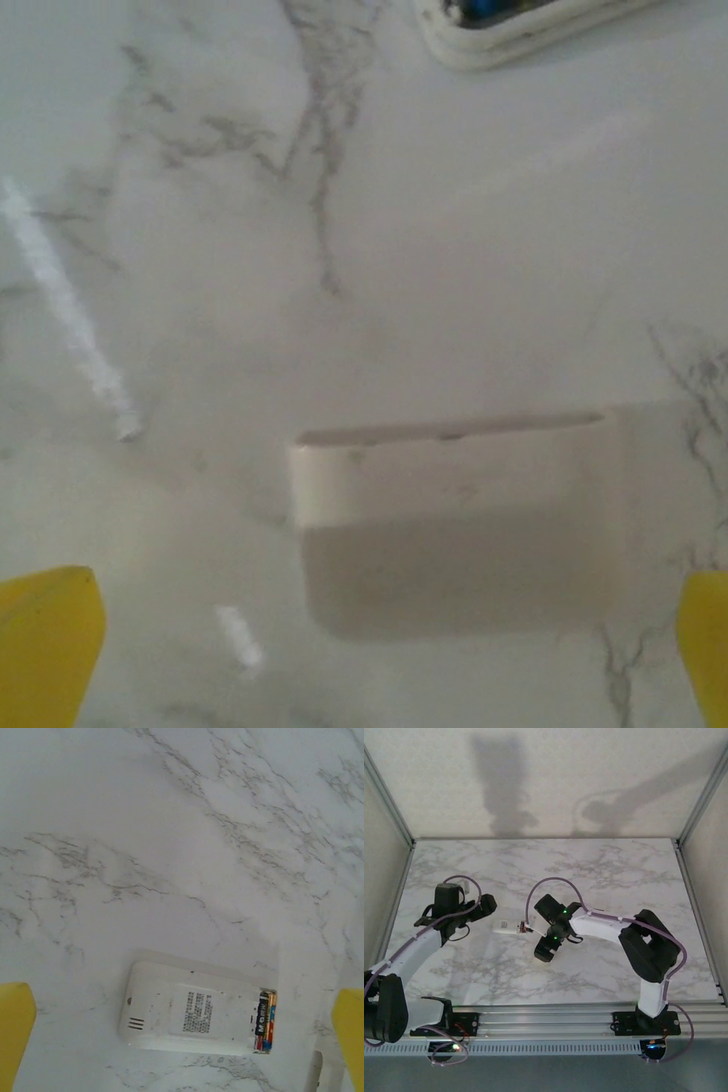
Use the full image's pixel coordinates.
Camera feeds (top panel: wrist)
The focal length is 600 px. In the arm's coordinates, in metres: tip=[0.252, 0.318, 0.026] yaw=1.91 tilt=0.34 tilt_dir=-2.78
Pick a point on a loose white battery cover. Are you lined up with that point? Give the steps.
Loose white battery cover: at (455, 517)
Spot straight below the gripper: (391, 566)
Error right in the picture ≈ 0.011 m
Error up in the picture ≈ 0.010 m
Picture right, in the arm's axes = (cos(yaw), sin(yaw)) = (cos(1.91), sin(1.91)) = (-0.333, 0.943)
Picture up, in the arm's axes = (-sin(yaw), cos(yaw)) = (-0.943, -0.333)
Move = error right * picture right + error up * picture up = 0.011 * (-0.333, 0.943) + 0.010 * (-0.943, -0.333) = (-0.013, 0.007) m
New position = tip + move = (0.252, 0.318) + (-0.013, 0.007) = (0.239, 0.325) m
Length of the move = sqrt((-0.013)^2 + 0.007^2) = 0.015 m
Lined up (within 0.02 m)? 0.015 < 0.02, so yes
